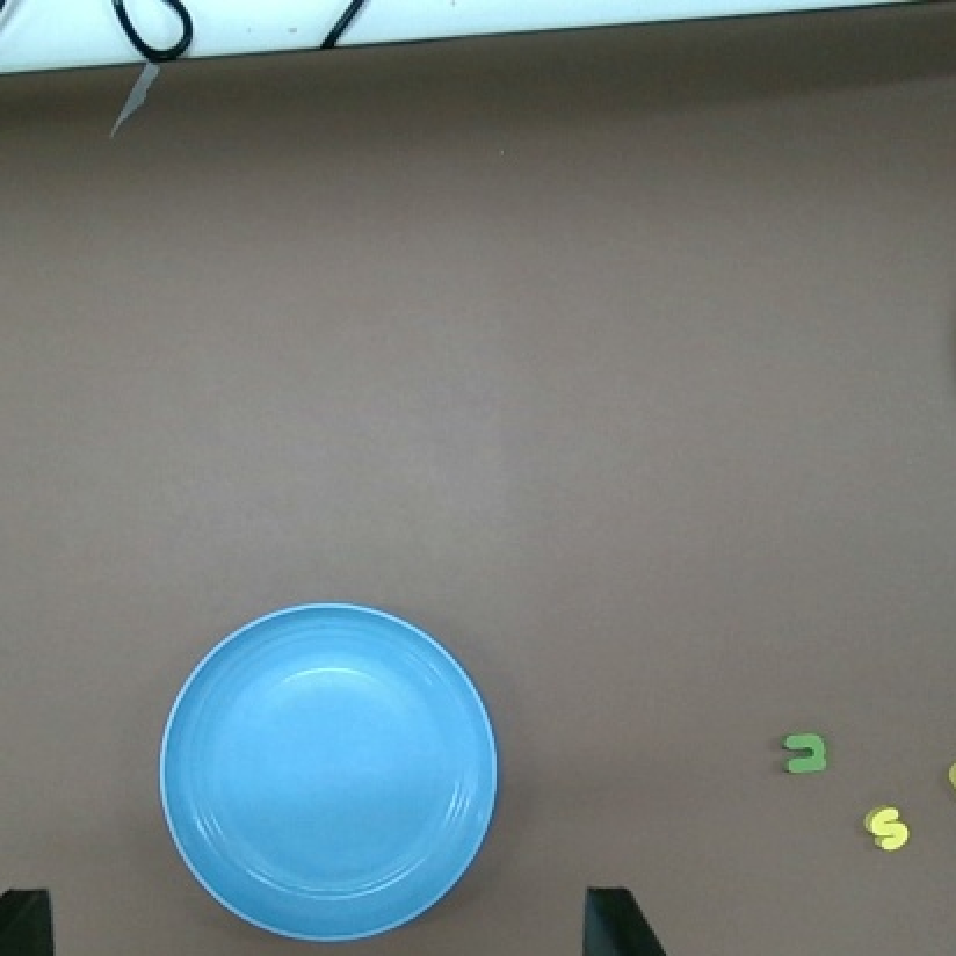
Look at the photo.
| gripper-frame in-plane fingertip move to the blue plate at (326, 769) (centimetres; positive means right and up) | -2.3, -9.4 |
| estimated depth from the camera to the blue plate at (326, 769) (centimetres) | 54.8 |
